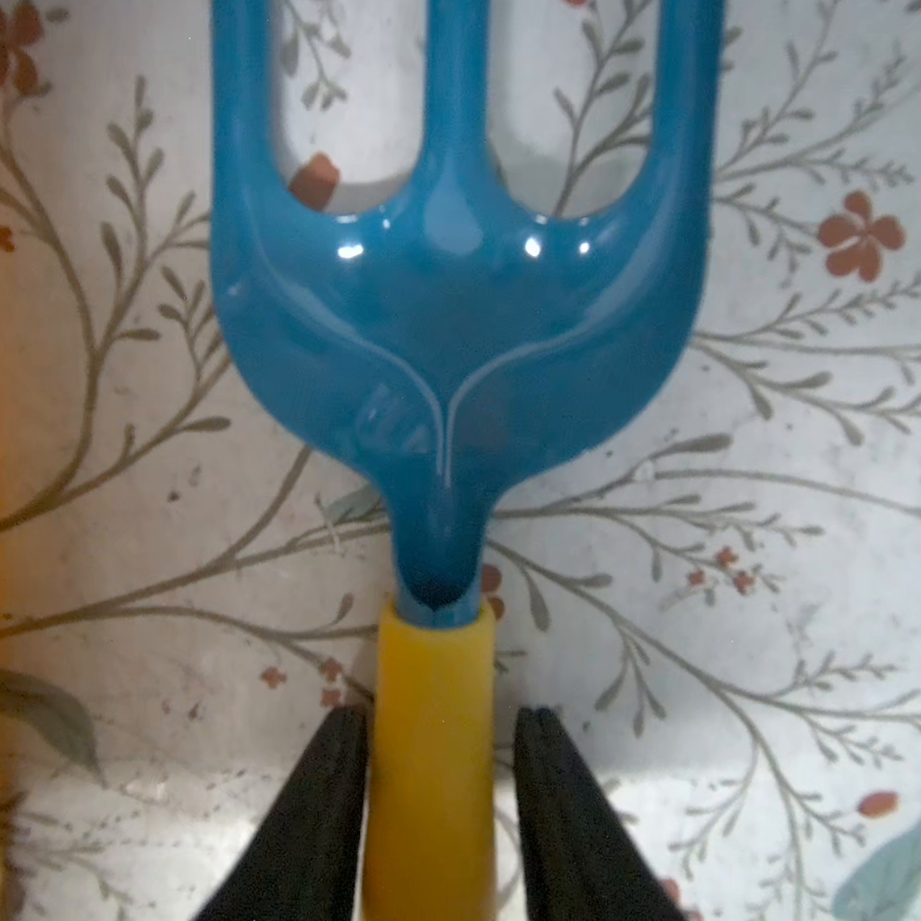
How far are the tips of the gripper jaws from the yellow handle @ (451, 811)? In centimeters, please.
1.3 centimeters
